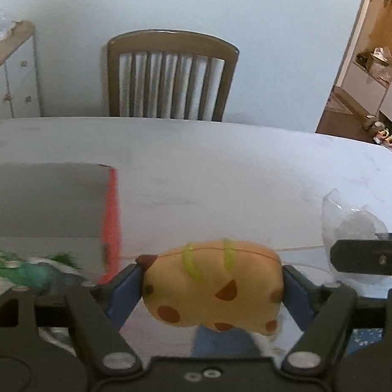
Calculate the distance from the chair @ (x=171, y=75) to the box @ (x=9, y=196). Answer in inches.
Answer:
roughly 34.3 inches
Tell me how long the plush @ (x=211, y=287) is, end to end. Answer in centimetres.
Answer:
roughly 5.9 centimetres
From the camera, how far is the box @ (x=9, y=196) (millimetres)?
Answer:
roughly 277 millimetres
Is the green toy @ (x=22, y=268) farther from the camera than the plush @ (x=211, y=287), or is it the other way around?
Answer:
the green toy
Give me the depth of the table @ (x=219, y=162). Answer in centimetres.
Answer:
roughly 48.4 centimetres
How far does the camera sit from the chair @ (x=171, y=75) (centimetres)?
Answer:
roughly 103.2 centimetres
